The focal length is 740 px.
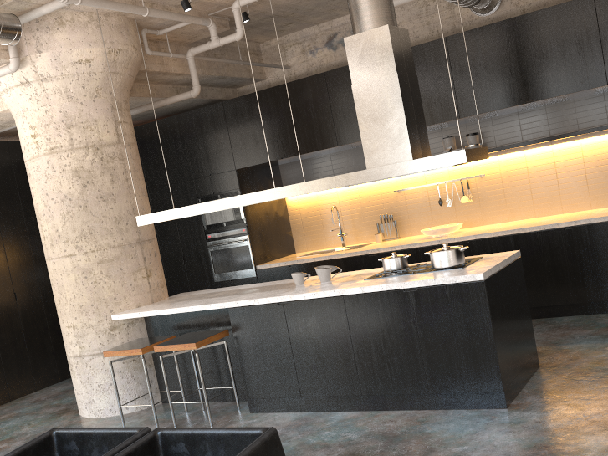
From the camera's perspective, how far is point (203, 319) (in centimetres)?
666

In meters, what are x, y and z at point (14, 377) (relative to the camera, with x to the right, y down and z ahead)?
(-3.38, 1.75, 8.64)

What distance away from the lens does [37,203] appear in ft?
23.1

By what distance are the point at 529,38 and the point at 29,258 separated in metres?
6.23

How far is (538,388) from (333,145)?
13.3 feet

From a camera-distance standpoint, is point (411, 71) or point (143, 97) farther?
point (143, 97)

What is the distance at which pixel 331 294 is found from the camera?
5575mm

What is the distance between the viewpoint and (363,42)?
5.50 meters

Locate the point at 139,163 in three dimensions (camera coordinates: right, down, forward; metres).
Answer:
(-1.62, -0.63, 7.34)

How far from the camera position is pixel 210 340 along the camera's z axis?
6070mm

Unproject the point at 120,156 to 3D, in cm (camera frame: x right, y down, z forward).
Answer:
(-173, -67, 705)

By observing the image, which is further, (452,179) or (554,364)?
(452,179)

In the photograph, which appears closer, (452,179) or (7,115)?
(7,115)

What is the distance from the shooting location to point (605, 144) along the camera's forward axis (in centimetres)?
798

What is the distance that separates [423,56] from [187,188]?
3.54 metres

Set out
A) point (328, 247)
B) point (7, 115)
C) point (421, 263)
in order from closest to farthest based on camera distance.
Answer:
point (421, 263), point (7, 115), point (328, 247)

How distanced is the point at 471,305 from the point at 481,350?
32cm

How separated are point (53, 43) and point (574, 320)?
548 centimetres

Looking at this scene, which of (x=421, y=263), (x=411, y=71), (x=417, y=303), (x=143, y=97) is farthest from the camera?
(x=143, y=97)

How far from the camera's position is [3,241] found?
346 inches

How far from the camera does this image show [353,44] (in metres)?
5.54

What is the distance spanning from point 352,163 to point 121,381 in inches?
164

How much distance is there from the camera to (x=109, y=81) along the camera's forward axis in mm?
6990
